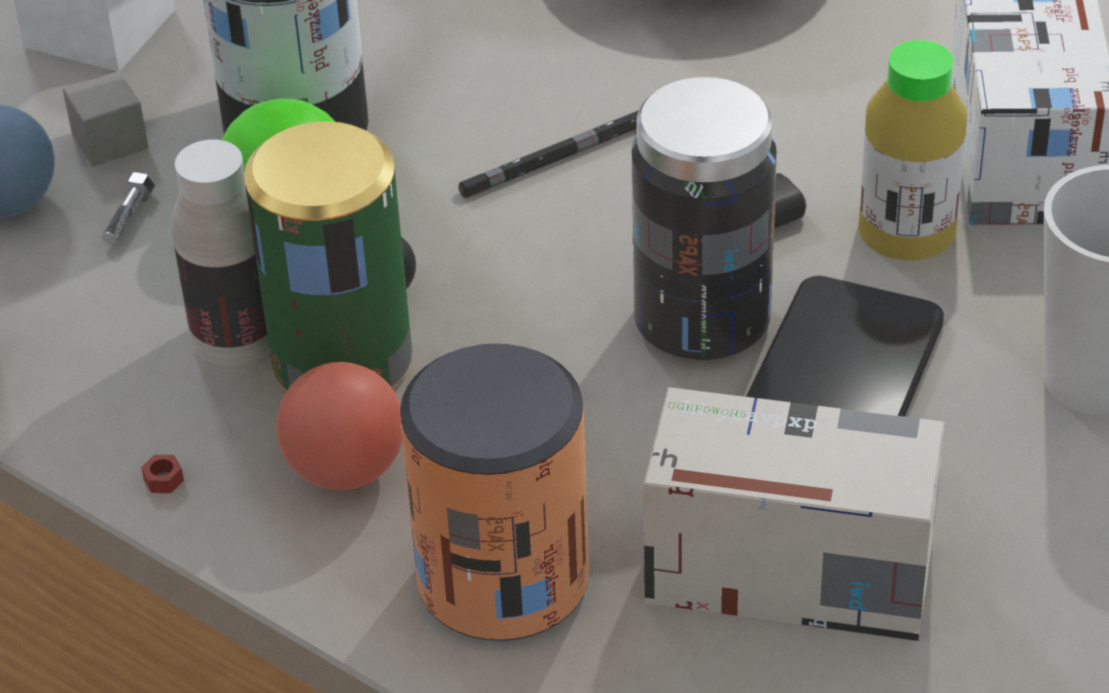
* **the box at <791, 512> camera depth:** 41 inches
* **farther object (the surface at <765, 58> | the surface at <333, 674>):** the surface at <765, 58>
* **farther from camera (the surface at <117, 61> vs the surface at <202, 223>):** the surface at <117, 61>
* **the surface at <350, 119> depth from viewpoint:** 52 inches
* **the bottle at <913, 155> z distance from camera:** 48 inches
